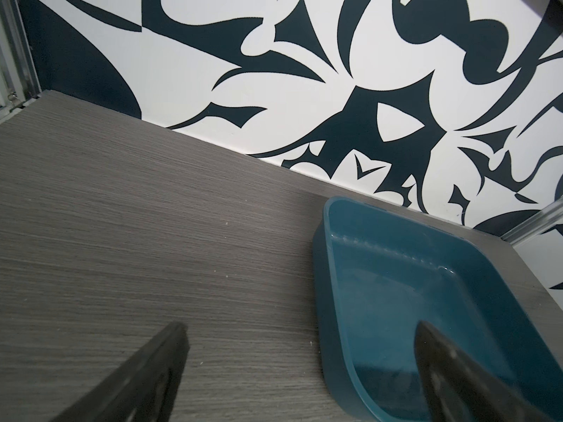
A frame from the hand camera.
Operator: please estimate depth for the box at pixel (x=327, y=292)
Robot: 25.1cm
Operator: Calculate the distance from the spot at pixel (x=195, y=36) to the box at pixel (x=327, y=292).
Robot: 37.3cm
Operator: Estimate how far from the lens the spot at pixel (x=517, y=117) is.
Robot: 44.7cm
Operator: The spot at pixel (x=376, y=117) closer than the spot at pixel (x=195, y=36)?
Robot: no
